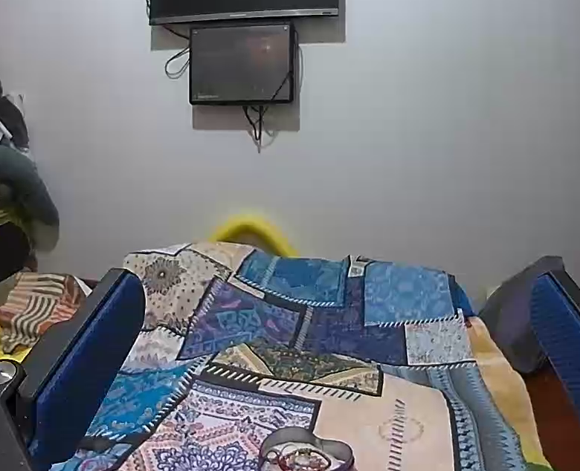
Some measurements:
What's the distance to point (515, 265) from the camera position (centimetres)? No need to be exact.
About 170 centimetres

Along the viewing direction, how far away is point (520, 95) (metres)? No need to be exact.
About 1.51 metres

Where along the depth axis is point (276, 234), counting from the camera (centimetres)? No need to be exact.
About 178 centimetres

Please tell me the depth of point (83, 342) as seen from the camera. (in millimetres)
About 108 millimetres

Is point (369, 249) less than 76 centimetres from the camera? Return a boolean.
False

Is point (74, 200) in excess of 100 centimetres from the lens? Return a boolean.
True

